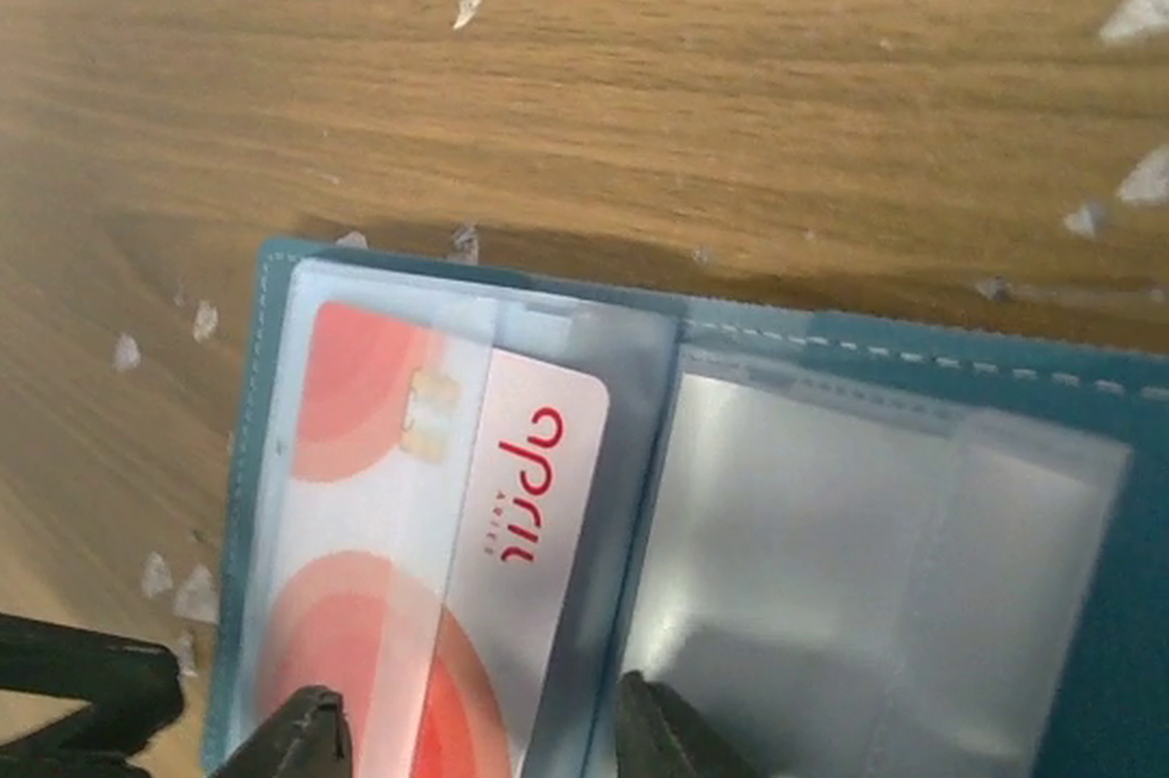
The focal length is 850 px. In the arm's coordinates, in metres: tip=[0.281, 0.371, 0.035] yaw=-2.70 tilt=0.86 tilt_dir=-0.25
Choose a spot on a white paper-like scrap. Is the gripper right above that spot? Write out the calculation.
White paper-like scrap: pixel (1122, 29)
Spot straight below the gripper: (525, 718)
Gap right in the picture ≈ 0.059 m
Gap up in the picture ≈ 0.068 m
Picture right, in the arm's axes = (cos(yaw), sin(yaw)) = (cos(-2.70), sin(-2.70)) = (-0.904, -0.427)
Picture up, in the arm's axes = (-sin(yaw), cos(yaw)) = (0.427, -0.904)
Move = gap right × picture right + gap up × picture up = 0.059 × (-0.904, -0.427) + 0.068 × (0.427, -0.904) = (-0.024, -0.087) m
Goal = tip + move = (0.281, 0.371) + (-0.024, -0.087) = (0.257, 0.284) m
Distance to move = √((-0.024)² + (-0.087)²) = 0.090 m
Lined up (within 0.02 m)? 0.090 ≥ 0.02, so no
